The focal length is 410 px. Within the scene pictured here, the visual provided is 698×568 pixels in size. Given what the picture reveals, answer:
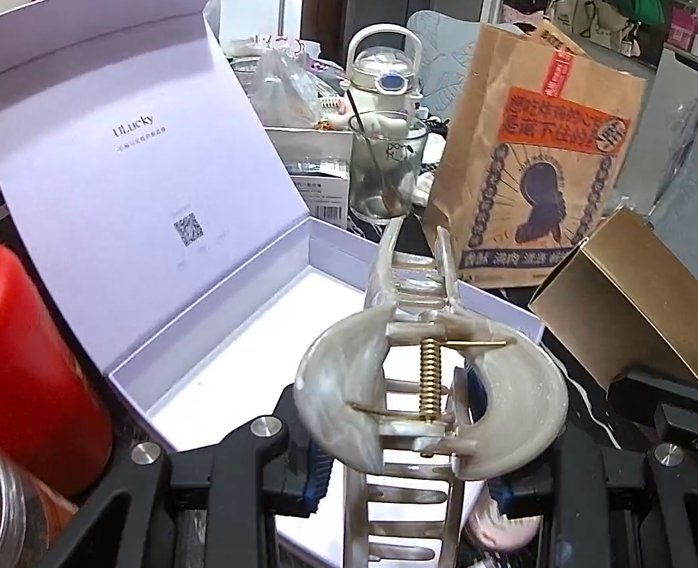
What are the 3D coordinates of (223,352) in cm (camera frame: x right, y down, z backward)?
(-10.2, 5.6, -31.5)

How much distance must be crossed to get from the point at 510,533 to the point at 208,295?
0.843ft

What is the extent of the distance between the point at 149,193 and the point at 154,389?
0.456ft

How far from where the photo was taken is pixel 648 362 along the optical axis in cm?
10.3

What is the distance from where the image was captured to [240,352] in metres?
0.32

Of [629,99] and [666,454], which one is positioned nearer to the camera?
[666,454]

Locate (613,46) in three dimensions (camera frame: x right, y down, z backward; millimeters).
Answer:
(1530, -1389, -1715)

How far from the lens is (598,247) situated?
112 millimetres

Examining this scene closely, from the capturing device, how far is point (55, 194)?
0.21 m

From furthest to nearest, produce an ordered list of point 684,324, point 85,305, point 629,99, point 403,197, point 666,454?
1. point 403,197
2. point 629,99
3. point 85,305
4. point 684,324
5. point 666,454

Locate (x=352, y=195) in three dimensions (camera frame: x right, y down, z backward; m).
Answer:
(0.003, -0.101, -0.461)

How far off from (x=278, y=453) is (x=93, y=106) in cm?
28.0

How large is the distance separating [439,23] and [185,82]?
2.280ft

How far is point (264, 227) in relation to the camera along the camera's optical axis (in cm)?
32.7

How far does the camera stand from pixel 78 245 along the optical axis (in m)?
0.22

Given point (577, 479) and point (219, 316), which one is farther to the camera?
point (219, 316)

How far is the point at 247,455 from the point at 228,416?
0.22 metres

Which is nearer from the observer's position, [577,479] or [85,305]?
[577,479]

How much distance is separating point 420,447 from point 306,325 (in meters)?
0.27

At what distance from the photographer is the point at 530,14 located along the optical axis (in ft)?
4.77

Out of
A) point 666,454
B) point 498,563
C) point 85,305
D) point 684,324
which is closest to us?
point 666,454

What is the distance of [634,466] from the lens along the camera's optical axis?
63mm

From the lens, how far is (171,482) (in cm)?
7.2
